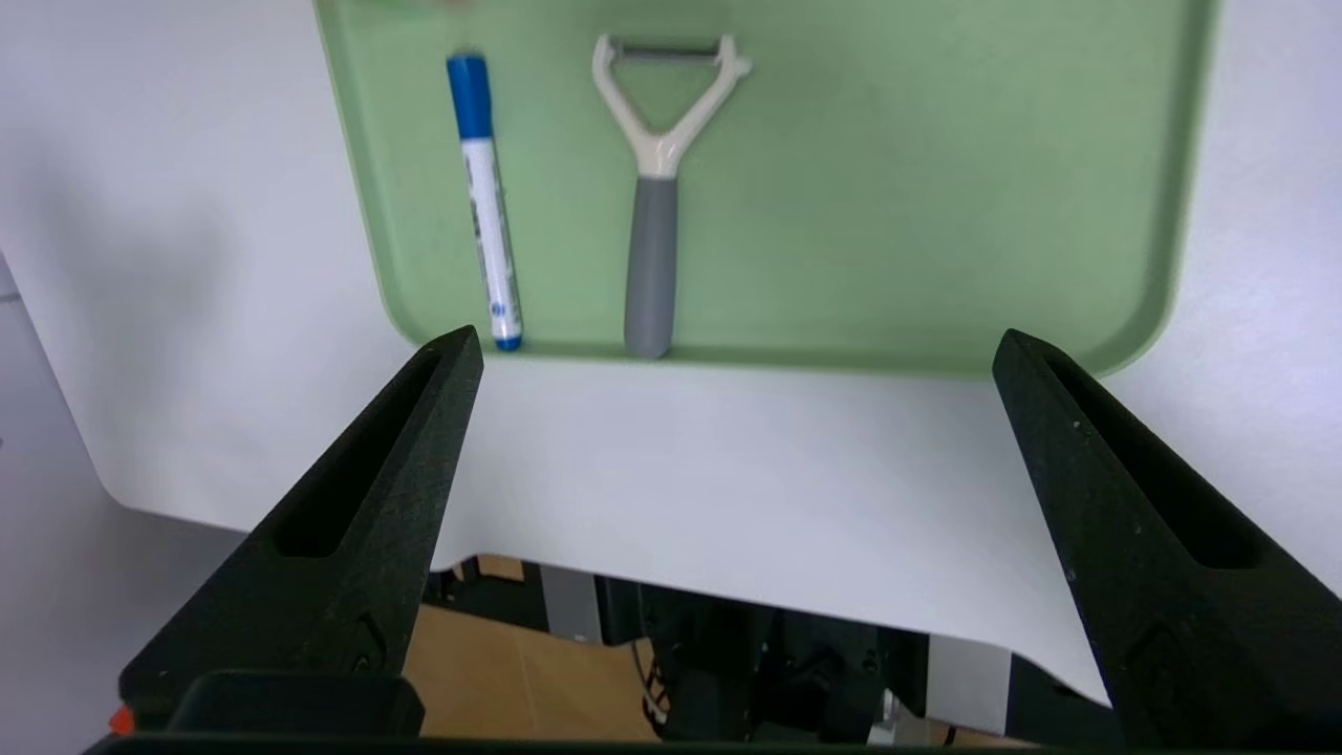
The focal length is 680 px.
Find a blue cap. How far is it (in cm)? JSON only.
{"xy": [468, 77], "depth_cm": 31.9}
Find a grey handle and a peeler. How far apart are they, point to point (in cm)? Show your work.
Grey handle: pixel (650, 292), depth ≈ 31.4 cm
Peeler: pixel (658, 148), depth ≈ 29.5 cm
Offset in the image plane ≈ 6.0 cm
Depth offset = 31.4 - 29.5 = 1.9 cm
Straight-line distance = sqrt(offset in the image plane^2 + depth offset^2) = sqrt(6.0^2 + 1.9^2) = 6.3 cm
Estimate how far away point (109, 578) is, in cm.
63.5
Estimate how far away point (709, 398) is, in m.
0.343
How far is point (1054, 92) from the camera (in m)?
0.244
